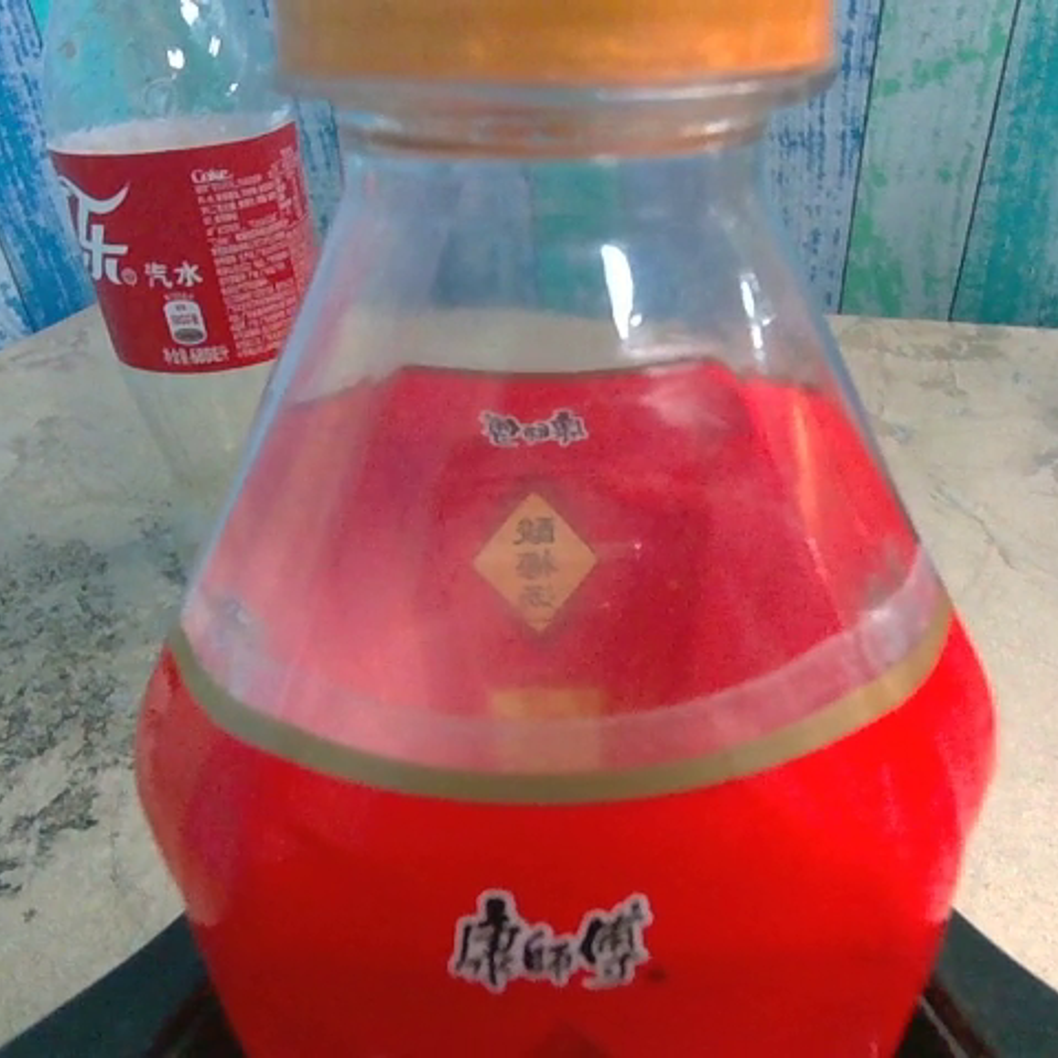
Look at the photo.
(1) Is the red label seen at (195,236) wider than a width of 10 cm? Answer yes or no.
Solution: no
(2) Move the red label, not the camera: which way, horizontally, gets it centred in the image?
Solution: right
